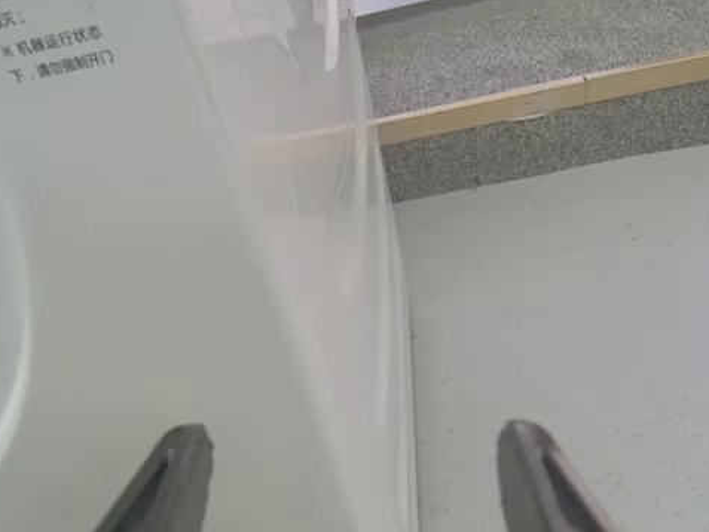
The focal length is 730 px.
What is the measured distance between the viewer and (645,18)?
97.3cm

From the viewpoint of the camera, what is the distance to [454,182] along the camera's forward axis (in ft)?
3.128

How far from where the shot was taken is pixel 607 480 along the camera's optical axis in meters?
0.568

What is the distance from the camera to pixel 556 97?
0.897 m

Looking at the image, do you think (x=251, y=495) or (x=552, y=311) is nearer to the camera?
(x=251, y=495)

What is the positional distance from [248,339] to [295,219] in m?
0.052

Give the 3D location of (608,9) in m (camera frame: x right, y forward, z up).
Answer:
(0.338, 1.013, 0.340)

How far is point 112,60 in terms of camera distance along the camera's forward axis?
0.646ft

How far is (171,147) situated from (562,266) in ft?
2.137

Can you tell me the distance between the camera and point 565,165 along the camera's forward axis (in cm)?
94.7

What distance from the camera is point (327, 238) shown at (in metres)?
0.345

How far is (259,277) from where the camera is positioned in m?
0.240

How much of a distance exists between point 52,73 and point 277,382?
0.127 meters

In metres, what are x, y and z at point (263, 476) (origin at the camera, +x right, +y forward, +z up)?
(-0.038, 0.300, -0.088)

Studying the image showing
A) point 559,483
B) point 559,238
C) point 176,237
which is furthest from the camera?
point 559,238

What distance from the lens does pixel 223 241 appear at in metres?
0.231

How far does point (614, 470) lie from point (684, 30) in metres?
0.602

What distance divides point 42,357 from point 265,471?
99 mm

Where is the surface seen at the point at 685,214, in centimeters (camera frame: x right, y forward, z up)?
(36.9, 82.9, 5.6)

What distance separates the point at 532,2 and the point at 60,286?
1.003 meters

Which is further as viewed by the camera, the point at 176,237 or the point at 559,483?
the point at 176,237

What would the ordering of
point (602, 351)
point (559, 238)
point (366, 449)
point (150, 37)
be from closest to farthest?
1. point (150, 37)
2. point (366, 449)
3. point (602, 351)
4. point (559, 238)

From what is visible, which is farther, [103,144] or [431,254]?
[431,254]
